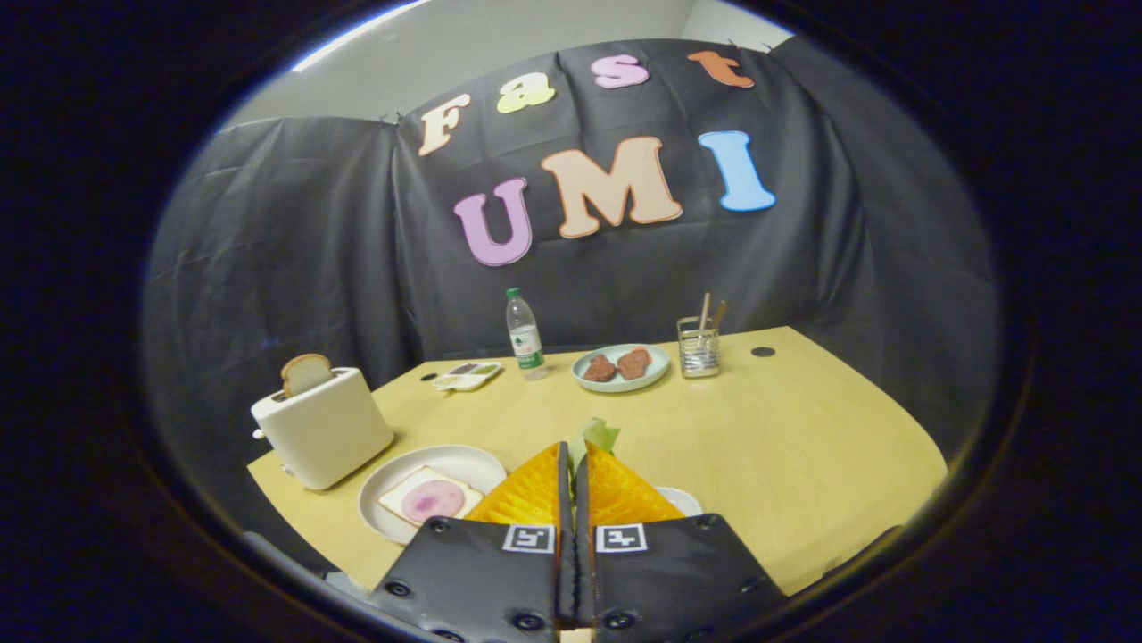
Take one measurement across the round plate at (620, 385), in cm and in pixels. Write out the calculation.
Actual size ≈ 21.2 cm
Edges: (573, 374), (669, 362)
Apparent size = √((669 − 573)² + (374 − 362)²) = 97 px
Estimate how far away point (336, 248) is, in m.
0.767
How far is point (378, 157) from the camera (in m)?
0.864
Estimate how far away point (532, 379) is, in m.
0.673
